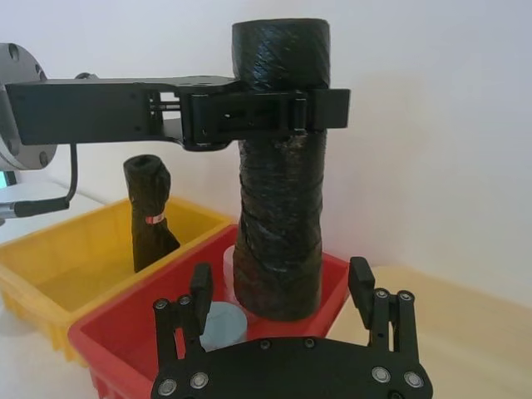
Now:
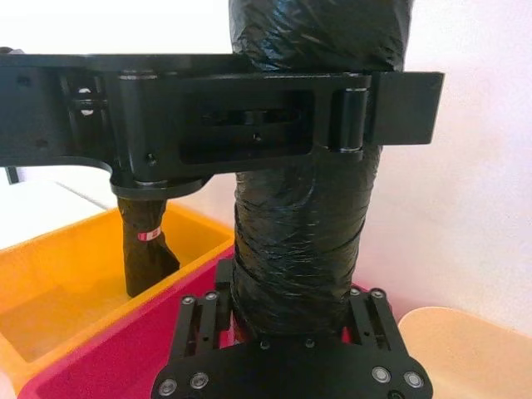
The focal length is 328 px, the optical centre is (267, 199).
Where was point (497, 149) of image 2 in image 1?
[426, 139]
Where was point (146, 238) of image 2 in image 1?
[153, 221]
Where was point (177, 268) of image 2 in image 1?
[177, 249]
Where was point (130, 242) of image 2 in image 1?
[138, 225]
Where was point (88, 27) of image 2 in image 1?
[91, 41]
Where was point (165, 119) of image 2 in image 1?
[210, 117]
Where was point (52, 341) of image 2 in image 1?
[75, 309]
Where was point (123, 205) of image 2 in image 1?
[133, 193]
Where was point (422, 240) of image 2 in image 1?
[377, 214]
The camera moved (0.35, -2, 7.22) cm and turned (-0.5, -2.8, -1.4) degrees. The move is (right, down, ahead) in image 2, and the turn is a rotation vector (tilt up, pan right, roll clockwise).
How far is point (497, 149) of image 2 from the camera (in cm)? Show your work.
Same point in image 1: (426, 139)
Lens distortion: small
With the camera's turn undone = (426, 139) rotated by (0.5, 2.8, 1.4) degrees = (448, 139)
Shift in x = 448 - 497 = -49 px
Pixels from centre = 448 - 267 = 181 px
Depth = (focal length * move right - pixels from centre * move ahead) / shift = (328 * 0.35 - 181 * 7.22) / (-49) = (114.8 - 1306.82) / (-49) = -1192.02 / (-49) = 24.3 cm
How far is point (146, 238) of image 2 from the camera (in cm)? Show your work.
Same point in image 1: (153, 221)
Lens distortion: small
With the camera's turn undone = (153, 221) rotated by (0.5, 2.8, 1.4) degrees = (170, 215)
Shift in x = 170 - 146 = 24 px
Pixels from centre = 170 - 267 = -97 px
Depth = (focal length * move right - pixels from centre * move ahead) / shift = (328 * 0.35 - (-97) * 7.22) / 24 = (114.8 - (-700.34)) / 24 = 815.14 / 24 = 34.0 cm
